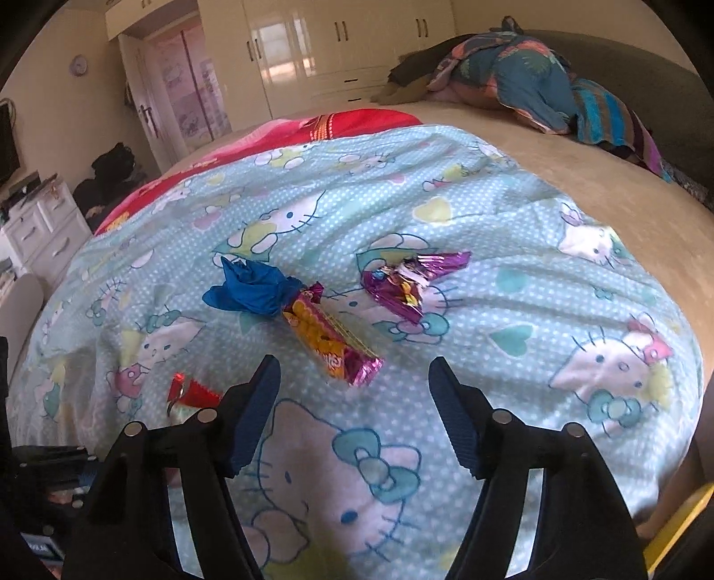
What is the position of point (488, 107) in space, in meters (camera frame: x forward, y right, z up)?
(0.870, 0.571, 0.791)

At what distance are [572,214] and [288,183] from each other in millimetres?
343

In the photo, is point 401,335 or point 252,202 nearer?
point 401,335

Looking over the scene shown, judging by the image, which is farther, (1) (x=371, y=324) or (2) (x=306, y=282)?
(2) (x=306, y=282)

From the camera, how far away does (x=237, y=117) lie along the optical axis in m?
2.00

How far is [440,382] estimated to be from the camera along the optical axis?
10.1 cm

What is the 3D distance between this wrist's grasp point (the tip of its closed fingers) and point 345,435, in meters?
0.04

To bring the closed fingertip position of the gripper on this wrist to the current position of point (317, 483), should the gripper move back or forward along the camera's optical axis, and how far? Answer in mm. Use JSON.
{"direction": "back", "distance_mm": 32}

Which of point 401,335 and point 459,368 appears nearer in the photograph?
point 459,368

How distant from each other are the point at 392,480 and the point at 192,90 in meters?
3.72

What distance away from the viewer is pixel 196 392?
5.44 inches

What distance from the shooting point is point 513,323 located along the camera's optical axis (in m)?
0.16

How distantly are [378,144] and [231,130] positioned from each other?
2.43 meters

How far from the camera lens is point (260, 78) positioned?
179.2 centimetres

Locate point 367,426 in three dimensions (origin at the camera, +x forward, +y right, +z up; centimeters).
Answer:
(12.5, 0.6, -6.7)

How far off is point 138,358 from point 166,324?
0.144 ft

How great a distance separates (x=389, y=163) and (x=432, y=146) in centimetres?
9.5

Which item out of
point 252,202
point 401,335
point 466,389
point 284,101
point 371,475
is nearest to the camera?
point 466,389

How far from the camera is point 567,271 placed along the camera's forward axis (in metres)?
0.17

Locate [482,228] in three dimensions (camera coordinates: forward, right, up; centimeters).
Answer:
(22.0, 11.3, 5.7)

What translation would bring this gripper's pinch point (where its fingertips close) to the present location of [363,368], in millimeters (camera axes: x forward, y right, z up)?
(4, 3, -1)

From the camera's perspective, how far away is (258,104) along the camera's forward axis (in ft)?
6.44

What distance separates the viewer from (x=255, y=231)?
264 mm

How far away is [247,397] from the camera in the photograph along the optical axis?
0.08 metres

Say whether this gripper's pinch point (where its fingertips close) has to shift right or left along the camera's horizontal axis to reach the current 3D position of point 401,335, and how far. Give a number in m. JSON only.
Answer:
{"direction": "right", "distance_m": 0.028}

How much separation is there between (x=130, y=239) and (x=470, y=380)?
0.52 m

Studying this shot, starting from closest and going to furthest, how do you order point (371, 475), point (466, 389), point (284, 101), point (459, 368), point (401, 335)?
point (466, 389)
point (371, 475)
point (459, 368)
point (401, 335)
point (284, 101)
